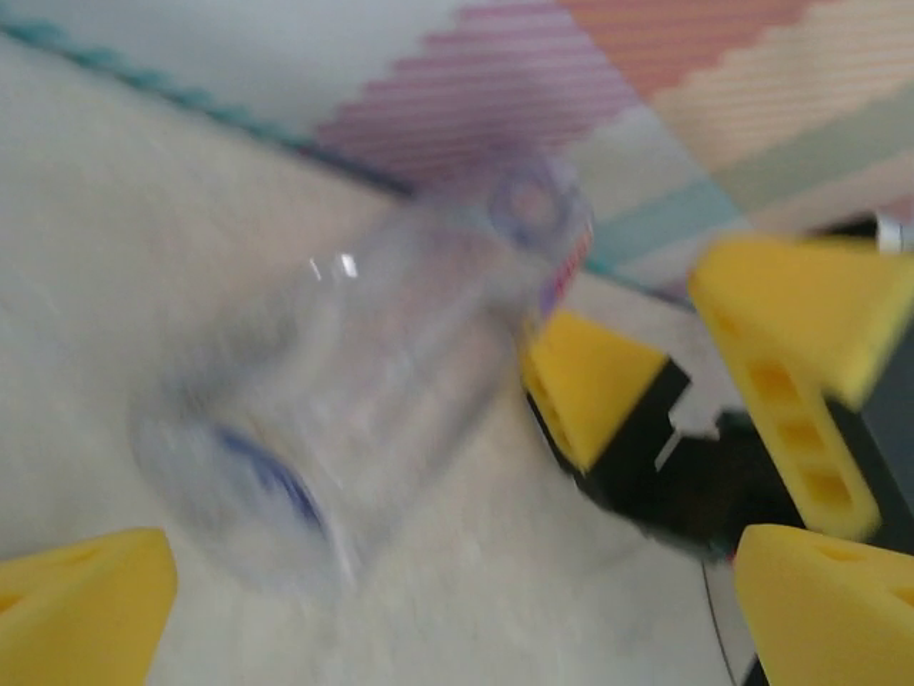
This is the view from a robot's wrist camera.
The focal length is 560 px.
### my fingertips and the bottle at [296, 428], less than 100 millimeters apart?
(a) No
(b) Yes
(b)

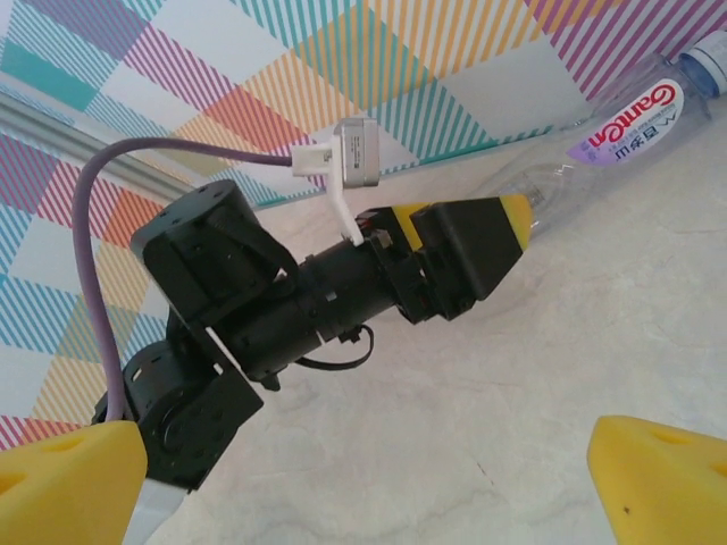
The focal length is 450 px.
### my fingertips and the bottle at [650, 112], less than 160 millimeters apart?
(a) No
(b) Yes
(a)

